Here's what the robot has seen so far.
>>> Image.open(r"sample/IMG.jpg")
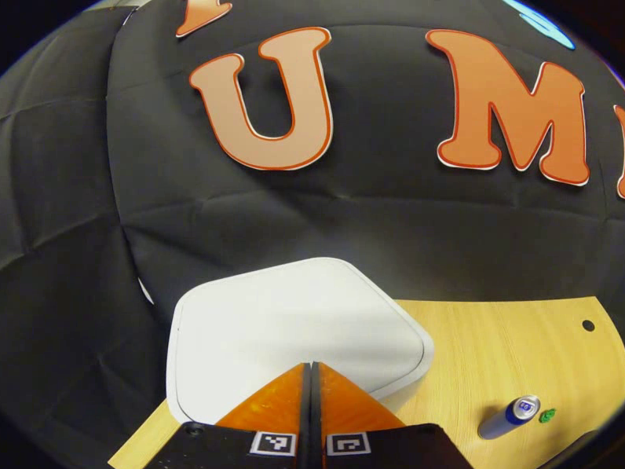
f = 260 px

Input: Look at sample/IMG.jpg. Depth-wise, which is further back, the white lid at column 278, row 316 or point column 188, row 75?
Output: I think point column 188, row 75.
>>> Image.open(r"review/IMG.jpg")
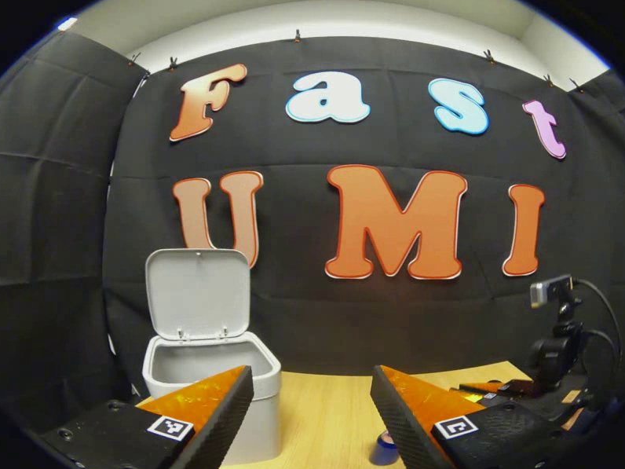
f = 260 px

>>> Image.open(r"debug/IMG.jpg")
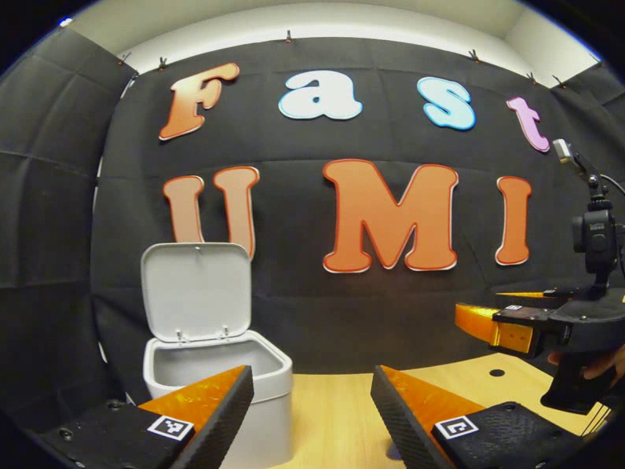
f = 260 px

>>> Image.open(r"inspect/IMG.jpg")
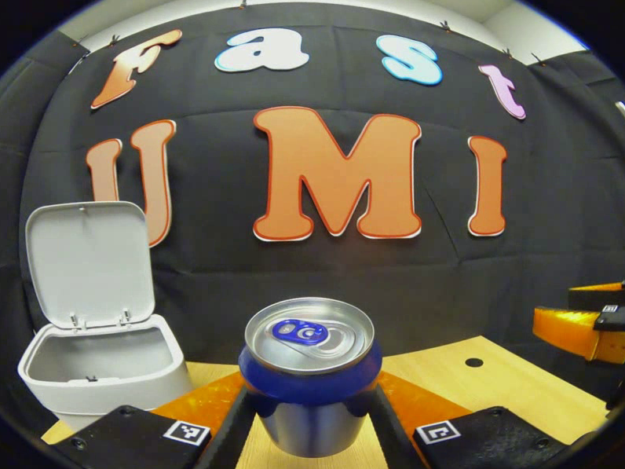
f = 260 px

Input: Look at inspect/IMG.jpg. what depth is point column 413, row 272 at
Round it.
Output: 58 centimeters or so.
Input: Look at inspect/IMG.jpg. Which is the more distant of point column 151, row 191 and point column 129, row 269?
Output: Looks like point column 151, row 191.
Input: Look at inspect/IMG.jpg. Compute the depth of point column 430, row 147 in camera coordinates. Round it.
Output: Roughly 54 centimeters from the viewpoint.
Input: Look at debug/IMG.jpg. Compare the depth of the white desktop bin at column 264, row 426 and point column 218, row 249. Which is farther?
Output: Point column 218, row 249 is the more distant one.
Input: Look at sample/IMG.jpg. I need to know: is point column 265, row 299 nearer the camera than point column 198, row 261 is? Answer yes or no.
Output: Yes
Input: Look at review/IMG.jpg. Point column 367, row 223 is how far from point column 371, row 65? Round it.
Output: 63 centimeters or so.
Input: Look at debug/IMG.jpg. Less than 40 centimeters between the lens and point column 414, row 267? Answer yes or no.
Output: No
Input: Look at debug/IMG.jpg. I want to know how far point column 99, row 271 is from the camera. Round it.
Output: The depth is 64 centimeters.
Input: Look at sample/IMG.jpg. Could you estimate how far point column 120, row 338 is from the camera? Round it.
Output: Close to 52 centimeters.
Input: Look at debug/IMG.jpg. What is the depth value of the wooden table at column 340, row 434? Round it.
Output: 43 centimeters or so.
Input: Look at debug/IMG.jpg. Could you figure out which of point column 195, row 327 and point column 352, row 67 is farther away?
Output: Point column 352, row 67, by depth.
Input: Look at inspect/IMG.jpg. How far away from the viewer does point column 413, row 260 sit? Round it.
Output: Somewhere near 58 centimeters.
